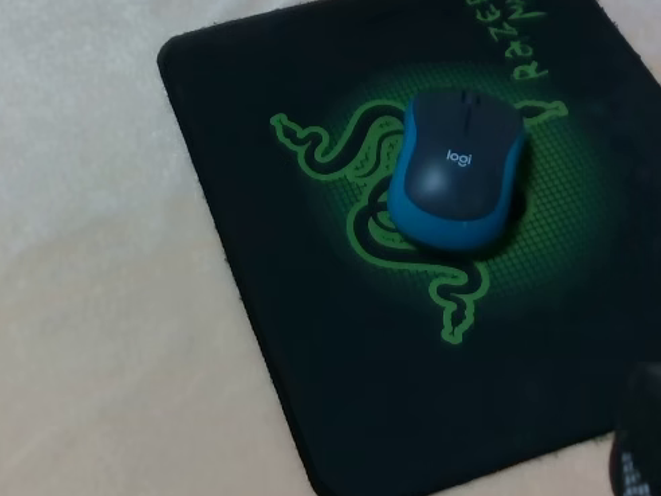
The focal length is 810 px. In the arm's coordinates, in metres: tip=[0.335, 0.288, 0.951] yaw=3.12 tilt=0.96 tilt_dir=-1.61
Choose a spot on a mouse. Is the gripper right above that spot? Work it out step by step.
Mouse: pixel (465, 137)
Going straight down, the gripper lands: below the picture
Offset right in the picture: about 0.105 m
Offset up in the picture: about 0.197 m
Picture right, in the arm's axes = (cos(yaw), sin(yaw)) = (cos(3.12), sin(3.12)) = (-1.000, 0.022)
Picture up, in the arm's axes = (-sin(yaw), cos(yaw)) = (-0.022, -1.000)
Move = offset right * picture right + offset up * picture up = 0.105 * (-1.000, 0.022) + 0.197 * (-0.022, -1.000) = (-0.109, -0.195) m
New position = tip + move = (0.335, 0.288) + (-0.109, -0.195) = (0.226, 0.093) m
Length of the move = sqrt((-0.109)^2 + (-0.195)^2) = 0.223 m
Lined up (within 0.02 m)? 0.223 >= 0.02, so no
